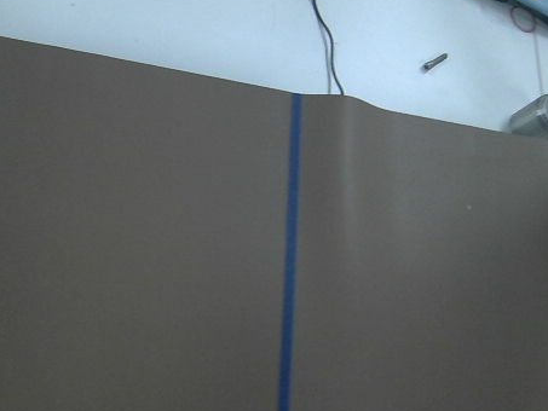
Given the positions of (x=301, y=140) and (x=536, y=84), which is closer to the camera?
(x=301, y=140)

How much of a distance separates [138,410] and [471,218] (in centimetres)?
36.1

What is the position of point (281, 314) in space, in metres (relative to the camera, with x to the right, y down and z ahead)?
(0.006, 0.094, 0.478)

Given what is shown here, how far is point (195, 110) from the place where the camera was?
0.52 meters

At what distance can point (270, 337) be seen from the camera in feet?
1.54

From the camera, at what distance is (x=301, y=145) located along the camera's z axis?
1.771 feet

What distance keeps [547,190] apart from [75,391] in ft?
1.63

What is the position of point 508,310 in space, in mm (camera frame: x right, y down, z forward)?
(220, 99, 543)

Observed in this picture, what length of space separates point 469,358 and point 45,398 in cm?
36.5

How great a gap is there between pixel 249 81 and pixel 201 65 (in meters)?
0.06

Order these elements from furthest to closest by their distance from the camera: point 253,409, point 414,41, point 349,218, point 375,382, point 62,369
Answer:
1. point 414,41
2. point 349,218
3. point 375,382
4. point 253,409
5. point 62,369

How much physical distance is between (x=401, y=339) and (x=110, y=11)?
1.577ft

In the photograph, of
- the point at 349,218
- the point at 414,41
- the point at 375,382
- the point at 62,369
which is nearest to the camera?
the point at 62,369

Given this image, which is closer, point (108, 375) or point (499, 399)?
point (108, 375)

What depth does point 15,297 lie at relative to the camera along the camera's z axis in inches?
16.56

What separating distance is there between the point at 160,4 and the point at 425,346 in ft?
1.59

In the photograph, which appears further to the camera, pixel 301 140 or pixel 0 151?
pixel 301 140

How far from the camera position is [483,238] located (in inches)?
22.13

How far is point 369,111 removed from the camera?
0.57 metres

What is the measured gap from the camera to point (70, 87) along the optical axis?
1.618ft

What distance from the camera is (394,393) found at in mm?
484

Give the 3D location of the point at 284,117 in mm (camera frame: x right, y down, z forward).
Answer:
(10, -83, 545)

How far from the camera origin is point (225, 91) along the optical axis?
0.54 metres
